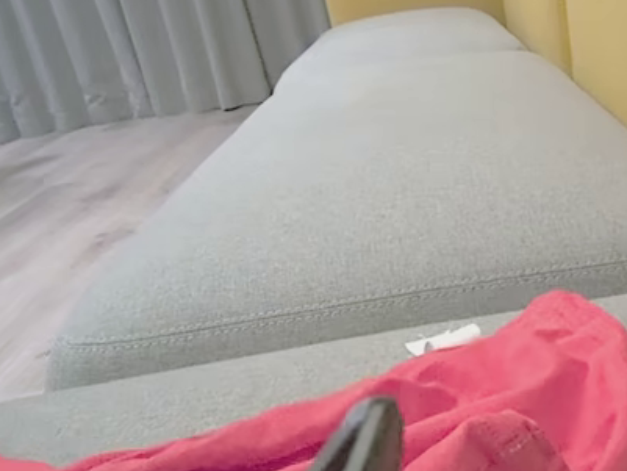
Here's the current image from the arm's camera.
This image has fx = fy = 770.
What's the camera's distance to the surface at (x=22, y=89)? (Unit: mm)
Depth: 3894 millimeters.
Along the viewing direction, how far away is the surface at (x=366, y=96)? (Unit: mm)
Its depth is about 1145 millimeters.
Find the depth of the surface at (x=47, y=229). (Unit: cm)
233.6 centimeters.
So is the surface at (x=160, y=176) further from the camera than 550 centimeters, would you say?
Nope
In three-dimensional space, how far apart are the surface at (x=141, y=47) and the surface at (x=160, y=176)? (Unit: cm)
Roughly 125.3 centimeters.
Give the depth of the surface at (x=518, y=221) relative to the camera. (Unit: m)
Its depth is about 0.595 meters.
